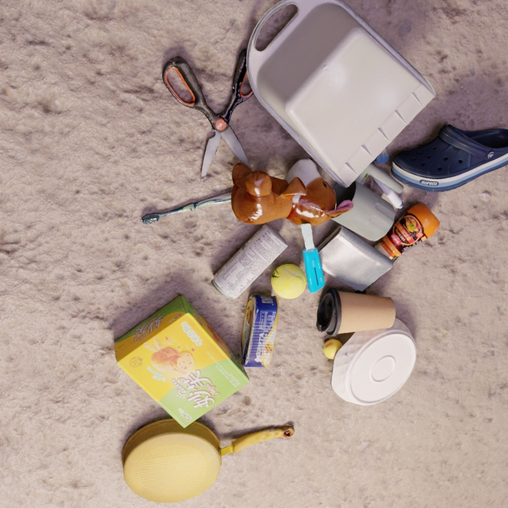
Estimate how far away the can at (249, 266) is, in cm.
116.3
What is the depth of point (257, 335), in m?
1.20
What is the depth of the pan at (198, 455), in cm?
133.0
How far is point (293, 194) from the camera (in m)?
1.02
